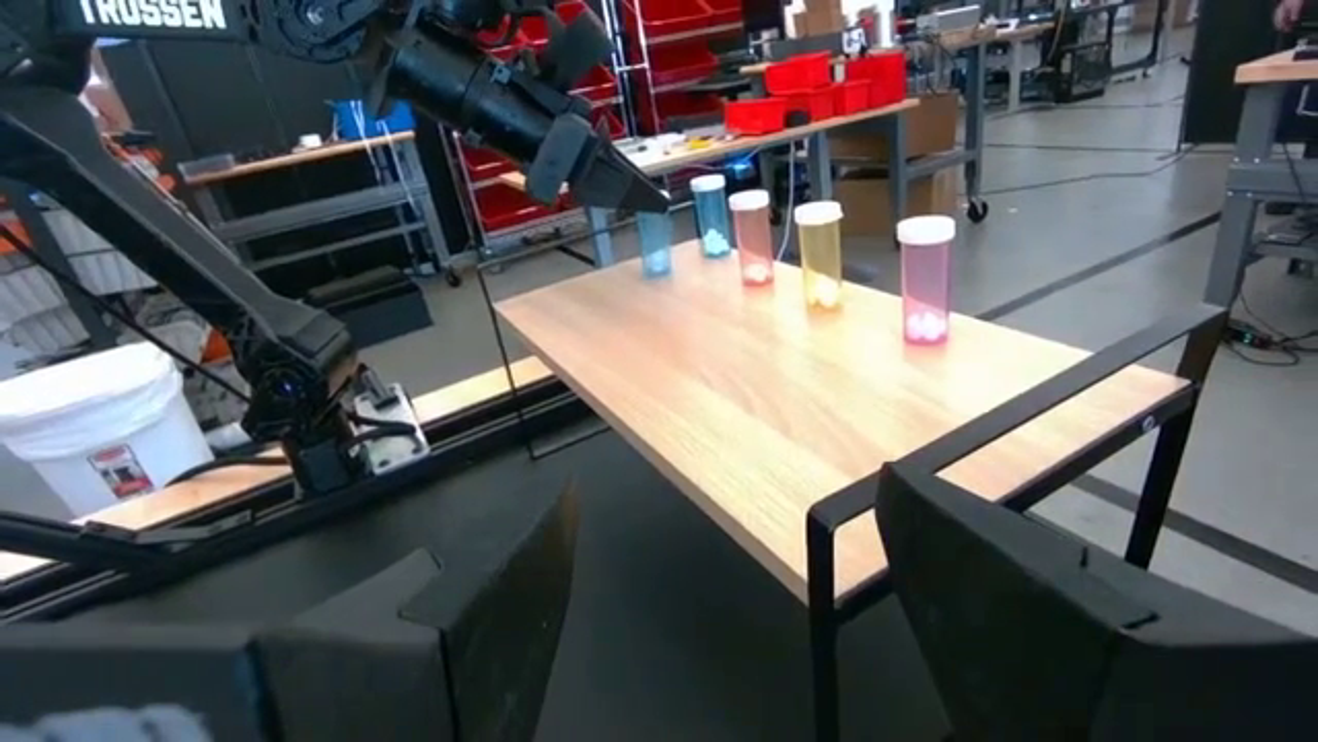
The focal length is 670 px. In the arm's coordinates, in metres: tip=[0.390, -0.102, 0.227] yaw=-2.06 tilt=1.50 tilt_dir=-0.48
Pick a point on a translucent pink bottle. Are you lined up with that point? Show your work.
Translucent pink bottle: pixel (927, 233)
Going straight down, the gripper lands: below the image
Error right in the image ≈ 0.115 m
Error up in the image ≈ 0.231 m
Image right, in the arm's axes = (cos(yaw), sin(yaw)) = (cos(-2.06), sin(-2.06)) = (-0.470, -0.883)
Image up, in the arm's axes = (-sin(yaw), cos(yaw)) = (0.883, -0.470)
Move = error right × image right + error up × image up = 0.115 × (-0.470, -0.883) + 0.231 × (0.883, -0.470) = (0.150, -0.210) m
New position = tip + move = (0.390, -0.102) + (0.150, -0.210) = (0.540, -0.312) m
Length of the move = √(0.150² + (-0.210)²) = 0.258 m
Lined up (within 0.02 m)? 0.258 ≥ 0.02, so no
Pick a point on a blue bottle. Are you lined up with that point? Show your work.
Blue bottle: pixel (711, 184)
Going straight down, the gripper lands: below the image
Error right in the image ≈ 0.023 m
Error up in the image ≈ 0.444 m
Image right, in the arm's axes = (cos(yaw), sin(yaw)) = (cos(-2.06), sin(-2.06)) = (-0.470, -0.883)
Image up, in the arm's axes = (-sin(yaw), cos(yaw)) = (0.883, -0.470)
Move = error right × image right + error up × image up = 0.023 × (-0.470, -0.883) + 0.444 × (0.883, -0.470) = (0.381, -0.229) m
New position = tip + move = (0.390, -0.102) + (0.381, -0.229) = (0.771, -0.331) m
Length of the move = √(0.381² + (-0.229)²) = 0.445 m
Lined up (within 0.02 m)? 0.445 ≥ 0.02, so no
